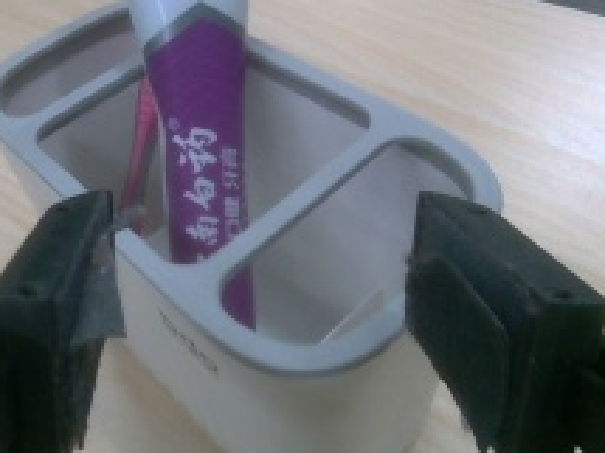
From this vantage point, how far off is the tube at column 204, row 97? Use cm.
16.8 cm.
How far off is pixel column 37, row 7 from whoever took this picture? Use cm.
42.1 cm.
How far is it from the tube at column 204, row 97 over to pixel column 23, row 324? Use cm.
11.3 cm.
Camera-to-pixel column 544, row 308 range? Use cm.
7.1 cm.
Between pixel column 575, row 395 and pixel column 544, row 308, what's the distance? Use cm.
1.2 cm.
